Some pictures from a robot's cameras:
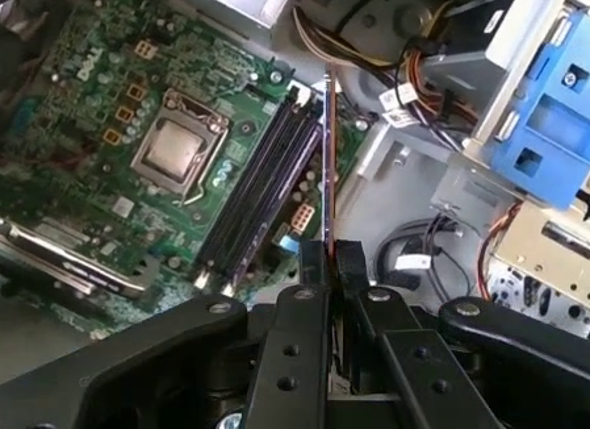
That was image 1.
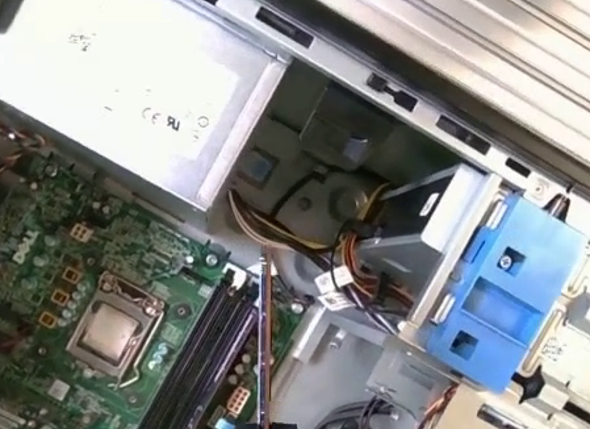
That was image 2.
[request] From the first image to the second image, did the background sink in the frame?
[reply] yes
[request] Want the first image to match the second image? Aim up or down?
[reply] up
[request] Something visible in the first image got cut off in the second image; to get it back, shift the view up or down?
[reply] down
